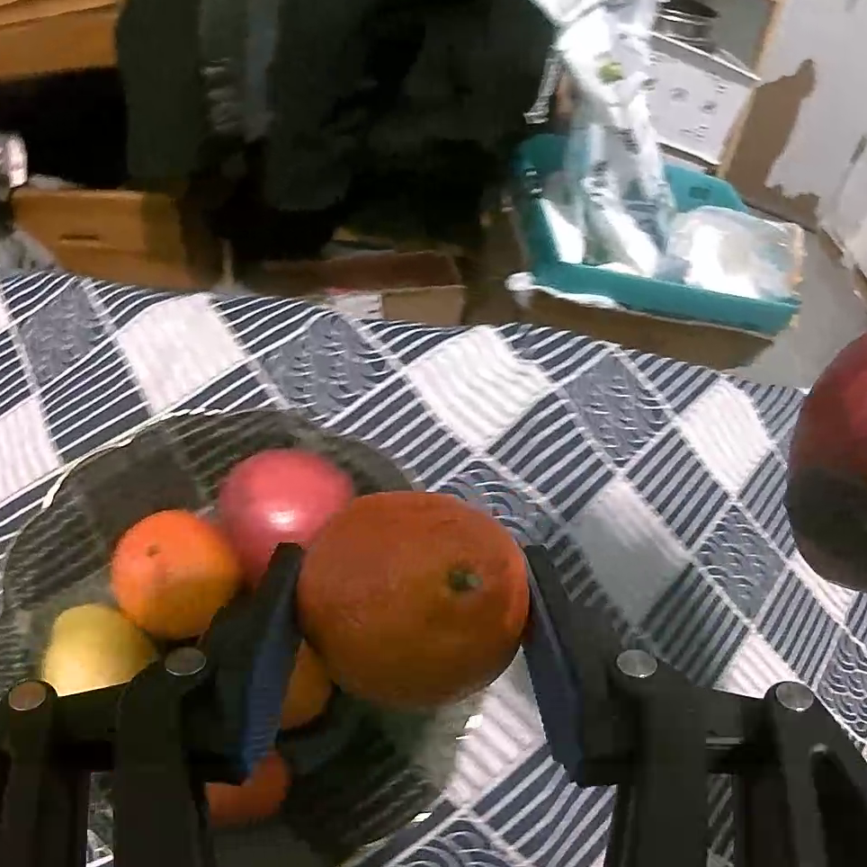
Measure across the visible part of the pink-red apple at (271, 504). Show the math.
True size ≈ 6.3 cm
Edges: (225, 534), (334, 465)
Apparent size = √((334 − 225)² + (534 − 465)²) = 129 px
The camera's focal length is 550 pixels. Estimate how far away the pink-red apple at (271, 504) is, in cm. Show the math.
Depth = focal length × true size ÷ apparent size = 550 × 6.3 ÷ 129 = 26.9 cm
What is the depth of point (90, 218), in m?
0.723
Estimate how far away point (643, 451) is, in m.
0.365
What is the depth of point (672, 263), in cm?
57.1
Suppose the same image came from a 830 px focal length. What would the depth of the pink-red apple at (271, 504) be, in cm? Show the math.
Depth = focal length × true size ÷ apparent size = 830 × 6.3 ÷ 129 = 40.5 cm
